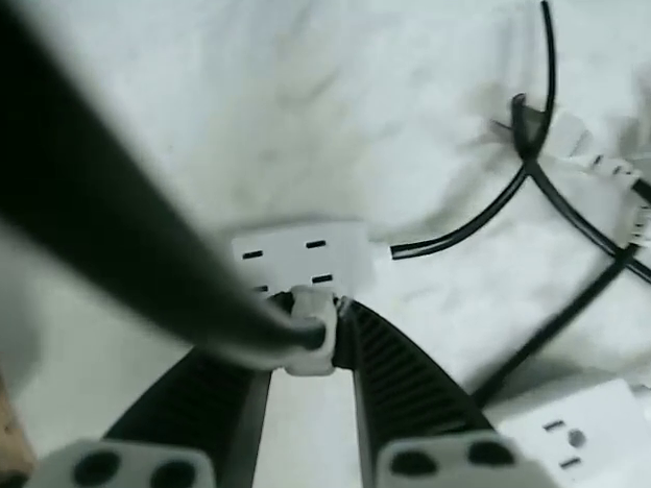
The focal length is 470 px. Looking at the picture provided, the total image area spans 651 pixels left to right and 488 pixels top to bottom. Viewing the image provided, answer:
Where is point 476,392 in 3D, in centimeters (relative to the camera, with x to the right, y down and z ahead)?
(5.4, 5.3, 16.8)

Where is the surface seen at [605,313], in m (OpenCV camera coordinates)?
(0.104, 0.026, 0.174)

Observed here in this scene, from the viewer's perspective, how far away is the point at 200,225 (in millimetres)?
178

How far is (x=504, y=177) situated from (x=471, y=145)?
1.8 centimetres

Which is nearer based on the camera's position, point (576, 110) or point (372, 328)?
point (372, 328)

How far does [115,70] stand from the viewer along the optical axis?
18.8 centimetres

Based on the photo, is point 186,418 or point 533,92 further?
point 533,92

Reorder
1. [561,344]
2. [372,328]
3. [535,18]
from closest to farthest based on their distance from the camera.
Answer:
[372,328] → [561,344] → [535,18]

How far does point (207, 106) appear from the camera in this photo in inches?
7.31

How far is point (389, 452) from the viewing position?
7.8 centimetres

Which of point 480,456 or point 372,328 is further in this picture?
point 372,328

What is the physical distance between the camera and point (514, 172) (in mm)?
182

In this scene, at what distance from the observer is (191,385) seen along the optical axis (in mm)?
97

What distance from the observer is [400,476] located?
73 mm

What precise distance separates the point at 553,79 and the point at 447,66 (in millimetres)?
41

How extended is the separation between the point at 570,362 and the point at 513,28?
13.4 cm

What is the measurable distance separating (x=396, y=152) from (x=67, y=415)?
6.03 inches

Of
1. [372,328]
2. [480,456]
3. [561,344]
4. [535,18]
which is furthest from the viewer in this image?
[535,18]

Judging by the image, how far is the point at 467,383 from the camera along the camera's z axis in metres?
0.169

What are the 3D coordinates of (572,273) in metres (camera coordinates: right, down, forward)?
(0.093, 0.011, 0.176)

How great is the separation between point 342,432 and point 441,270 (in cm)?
6.9

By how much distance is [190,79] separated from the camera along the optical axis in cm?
18.8

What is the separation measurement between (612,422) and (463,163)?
0.103 m
